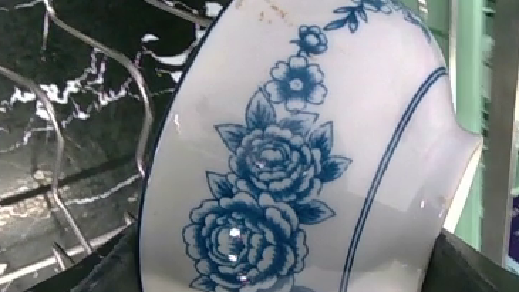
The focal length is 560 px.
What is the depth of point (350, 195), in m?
0.11
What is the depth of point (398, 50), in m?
0.11
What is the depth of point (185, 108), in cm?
10.7
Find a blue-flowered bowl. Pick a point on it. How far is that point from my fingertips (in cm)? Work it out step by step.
Where the fingertips would meet: at (284, 221), depth ≈ 14.9 cm
Blue-flowered bowl: at (316, 160), depth ≈ 10.8 cm
Ahead = object depth - fingertip depth = 10.8 - 14.9 = -4.1 cm
Right of the fingertips ≈ 0.7 cm
Down from the fingertips ≈ -1.7 cm
Distance = √(ahead² + right² + down²) = √((-4.1)² + 0.7² + (-1.7)²) = 4.5 cm
